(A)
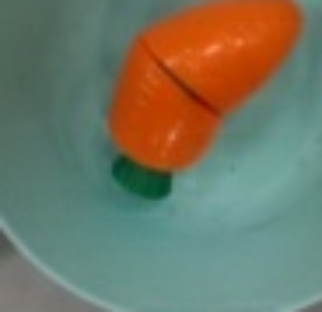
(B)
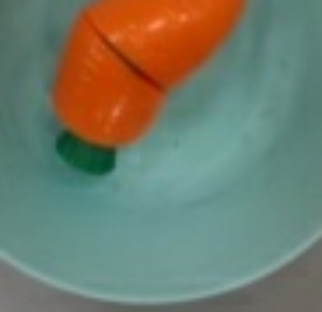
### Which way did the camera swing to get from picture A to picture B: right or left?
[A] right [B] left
A

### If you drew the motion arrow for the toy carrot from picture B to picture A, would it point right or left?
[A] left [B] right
B

